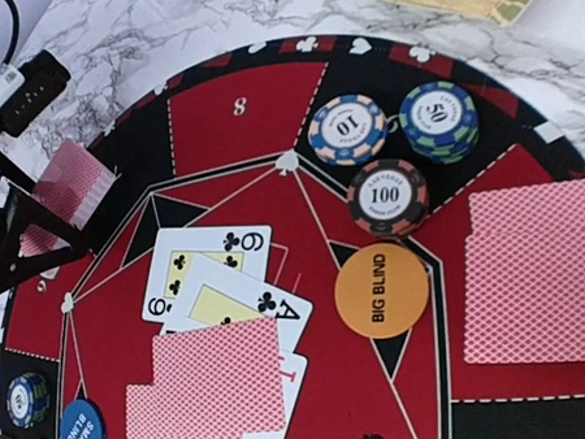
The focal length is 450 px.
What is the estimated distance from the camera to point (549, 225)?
0.647 ft

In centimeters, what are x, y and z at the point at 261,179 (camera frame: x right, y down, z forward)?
(-1.9, -2.5, 27.8)

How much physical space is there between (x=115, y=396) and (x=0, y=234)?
5.11 inches

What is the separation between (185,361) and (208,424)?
0.134 ft

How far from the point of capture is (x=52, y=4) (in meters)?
0.566

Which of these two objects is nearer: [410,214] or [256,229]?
[410,214]

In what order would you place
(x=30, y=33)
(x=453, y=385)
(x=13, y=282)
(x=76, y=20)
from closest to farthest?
(x=453, y=385) → (x=13, y=282) → (x=76, y=20) → (x=30, y=33)

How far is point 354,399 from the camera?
0.209m

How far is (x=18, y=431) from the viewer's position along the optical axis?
11.76 inches

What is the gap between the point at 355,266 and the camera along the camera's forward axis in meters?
0.230

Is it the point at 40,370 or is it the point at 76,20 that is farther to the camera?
the point at 76,20

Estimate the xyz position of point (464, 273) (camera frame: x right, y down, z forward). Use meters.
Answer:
(0.085, 0.026, 0.209)

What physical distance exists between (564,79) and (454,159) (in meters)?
0.088

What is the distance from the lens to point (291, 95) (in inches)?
11.47

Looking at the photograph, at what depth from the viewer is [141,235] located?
1.002ft

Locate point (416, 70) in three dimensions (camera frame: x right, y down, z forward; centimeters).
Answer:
(7.6, -9.1, 25.8)

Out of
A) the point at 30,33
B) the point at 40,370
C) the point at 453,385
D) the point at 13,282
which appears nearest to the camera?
the point at 453,385

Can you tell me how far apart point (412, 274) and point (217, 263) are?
11.8cm

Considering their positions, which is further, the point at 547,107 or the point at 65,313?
the point at 65,313

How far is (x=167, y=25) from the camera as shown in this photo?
0.392 m

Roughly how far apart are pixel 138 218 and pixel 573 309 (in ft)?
0.923

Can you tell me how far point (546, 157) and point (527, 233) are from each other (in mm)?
44

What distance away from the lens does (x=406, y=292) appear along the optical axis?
0.702 feet
